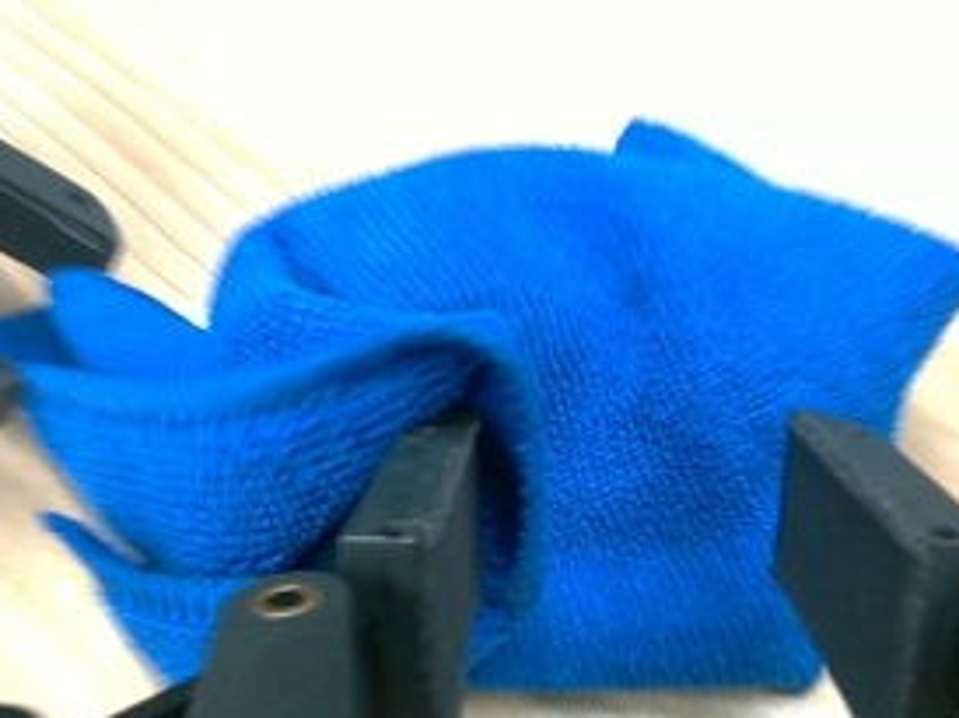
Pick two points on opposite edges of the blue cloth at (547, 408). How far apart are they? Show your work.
Real size ≈ 14.8 cm
Edge pixels: (29, 408), (901, 408)
Size in the image = 901 - 29 = 872 px
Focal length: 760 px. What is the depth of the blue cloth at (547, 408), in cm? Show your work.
Depth = focal length × real size / size in the image = 760 × 14.8 / 872 = 12.9 cm
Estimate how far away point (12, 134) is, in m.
0.221
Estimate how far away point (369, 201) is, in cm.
13.9
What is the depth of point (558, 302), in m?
0.138
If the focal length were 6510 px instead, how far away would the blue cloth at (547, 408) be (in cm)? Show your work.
Depth = focal length × real size / size in the image = 6510 × 14.8 / 872 = 110.5 cm
